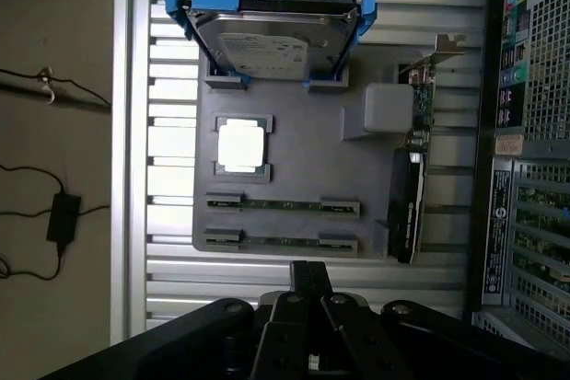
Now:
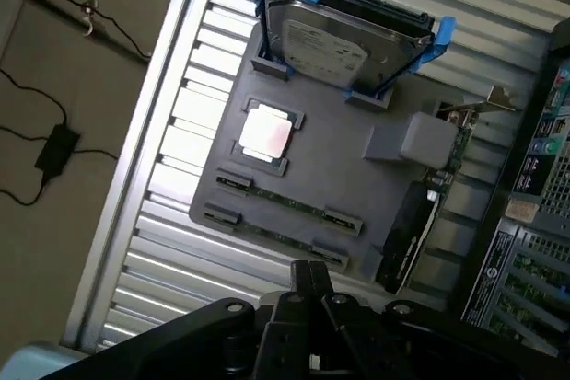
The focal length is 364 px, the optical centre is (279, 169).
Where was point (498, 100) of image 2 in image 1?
[445, 48]
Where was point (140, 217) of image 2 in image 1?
[148, 261]
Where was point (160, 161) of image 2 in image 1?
[151, 202]
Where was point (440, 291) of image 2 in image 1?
[457, 245]
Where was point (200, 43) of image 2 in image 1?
[154, 79]
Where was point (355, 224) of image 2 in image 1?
[353, 206]
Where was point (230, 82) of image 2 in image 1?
[194, 107]
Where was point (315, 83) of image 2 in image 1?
[274, 83]
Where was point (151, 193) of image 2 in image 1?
[152, 236]
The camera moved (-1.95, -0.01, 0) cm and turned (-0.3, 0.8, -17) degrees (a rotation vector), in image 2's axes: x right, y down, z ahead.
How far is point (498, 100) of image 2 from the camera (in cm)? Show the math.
Match in image 1: (445, 48)
Lens distortion: small
Corrected for the turn = (445, 48) rotated by (0.3, -0.8, 17) degrees = (467, 100)
Shift in x = 467 - 498 = -31 px
Pixels from centre = 467 - 279 = 188 px
Depth = (focal length × move right - pixels from centre × move ahead) / shift = (364 × (-1.95) - 188 × 0) / (-31) = (-709.8 - 0) / (-31) = -709.8 / (-31) = 22.9 cm
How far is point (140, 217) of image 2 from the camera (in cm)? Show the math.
Match in image 1: (148, 261)
Lens distortion: small
Corrected for the turn = (148, 261) rotated by (0.3, -0.8, 17) degrees = (121, 216)
Shift in x = 121 - 140 = -19 px
Pixels from centre = 121 - 279 = -158 px
Depth = (focal length × move right - pixels from centre × move ahead) / shift = (364 × (-1.95) - (-158) × 0) / (-19) = (-709.8 - 0) / (-19) = -709.8 / (-19) = 37.4 cm
